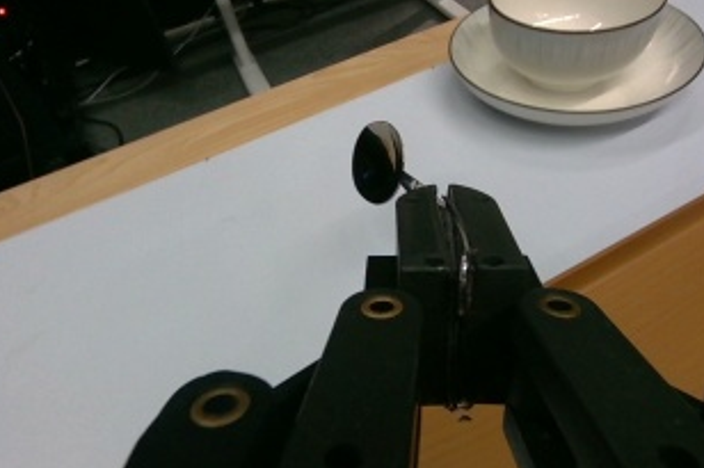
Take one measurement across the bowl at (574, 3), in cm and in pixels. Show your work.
Physical size ≈ 10.2 cm
Edges: (490, 22), (657, 22)
Size in the image = 657 - 490 = 167 px
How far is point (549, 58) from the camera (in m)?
0.318
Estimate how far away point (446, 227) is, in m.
0.100
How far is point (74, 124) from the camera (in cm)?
147.2
